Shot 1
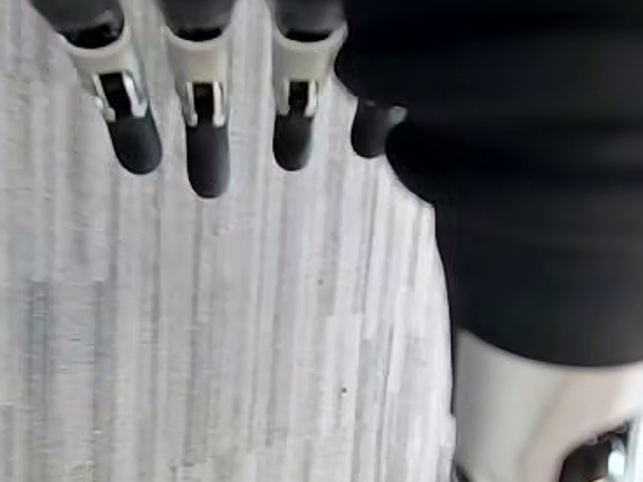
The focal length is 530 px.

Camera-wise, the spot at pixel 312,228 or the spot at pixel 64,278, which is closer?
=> spot at pixel 64,278
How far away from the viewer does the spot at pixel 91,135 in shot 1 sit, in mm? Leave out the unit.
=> 595
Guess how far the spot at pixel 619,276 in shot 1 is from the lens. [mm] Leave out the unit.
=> 65
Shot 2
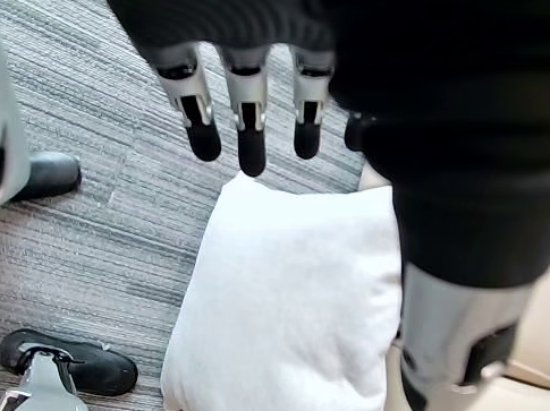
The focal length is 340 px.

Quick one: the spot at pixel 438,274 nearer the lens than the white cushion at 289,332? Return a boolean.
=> true
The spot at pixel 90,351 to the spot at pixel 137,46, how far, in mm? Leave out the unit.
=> 572
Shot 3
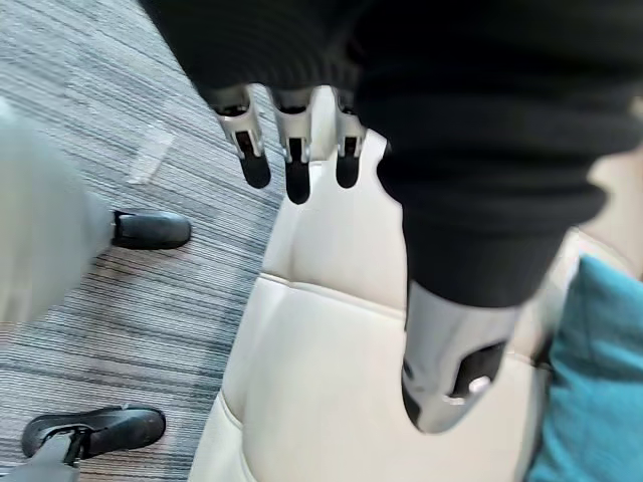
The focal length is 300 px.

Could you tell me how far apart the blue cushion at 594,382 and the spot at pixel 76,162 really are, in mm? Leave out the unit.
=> 782
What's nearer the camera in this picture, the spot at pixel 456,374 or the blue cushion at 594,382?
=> spot at pixel 456,374
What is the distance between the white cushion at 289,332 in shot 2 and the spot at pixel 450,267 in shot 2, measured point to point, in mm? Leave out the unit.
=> 299
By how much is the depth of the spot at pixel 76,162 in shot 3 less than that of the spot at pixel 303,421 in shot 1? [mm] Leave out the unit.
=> 334
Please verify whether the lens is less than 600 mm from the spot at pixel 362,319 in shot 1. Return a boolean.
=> false
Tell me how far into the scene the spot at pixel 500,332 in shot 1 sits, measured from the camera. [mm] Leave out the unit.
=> 74
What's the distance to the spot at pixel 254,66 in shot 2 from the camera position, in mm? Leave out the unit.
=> 137
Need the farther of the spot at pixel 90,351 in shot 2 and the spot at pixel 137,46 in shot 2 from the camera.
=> spot at pixel 90,351 in shot 2
